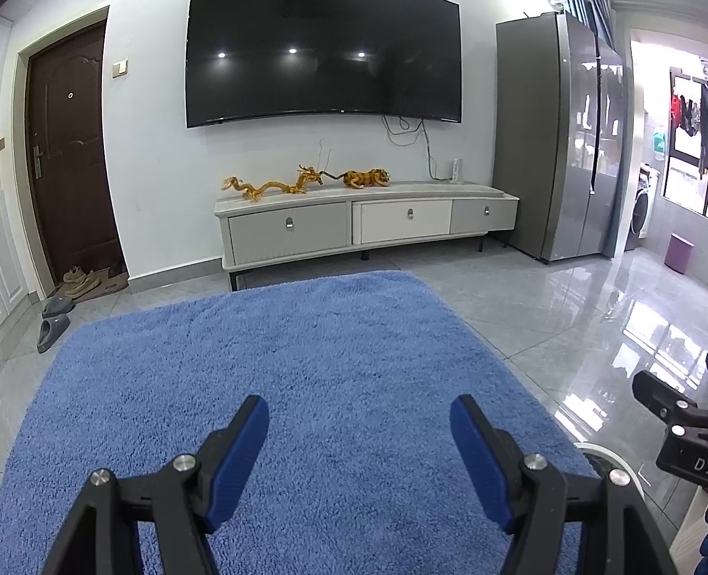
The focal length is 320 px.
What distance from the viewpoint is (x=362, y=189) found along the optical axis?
1.622m

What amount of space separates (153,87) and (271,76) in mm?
615

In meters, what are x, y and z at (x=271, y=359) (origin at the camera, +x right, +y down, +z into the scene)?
(-0.089, 0.076, 0.324)

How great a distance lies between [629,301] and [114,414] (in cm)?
230.1

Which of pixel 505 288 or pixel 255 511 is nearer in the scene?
pixel 255 511

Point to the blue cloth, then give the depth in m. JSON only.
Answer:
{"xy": [287, 354], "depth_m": 0.332}

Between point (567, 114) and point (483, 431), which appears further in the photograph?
point (567, 114)

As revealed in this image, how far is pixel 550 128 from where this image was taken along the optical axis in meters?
1.510

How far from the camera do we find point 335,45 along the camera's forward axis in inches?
50.80

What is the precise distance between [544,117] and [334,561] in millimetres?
2230

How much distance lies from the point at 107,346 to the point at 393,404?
0.384m

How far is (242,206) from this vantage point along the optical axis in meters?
1.339

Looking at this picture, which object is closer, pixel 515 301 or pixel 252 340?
pixel 252 340

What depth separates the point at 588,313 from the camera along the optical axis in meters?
1.295

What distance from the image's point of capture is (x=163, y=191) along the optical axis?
1.376 meters

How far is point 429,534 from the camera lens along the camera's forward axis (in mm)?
159

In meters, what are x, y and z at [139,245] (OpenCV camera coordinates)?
(-1.173, -0.258, 1.434)

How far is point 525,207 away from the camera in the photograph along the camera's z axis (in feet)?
6.160
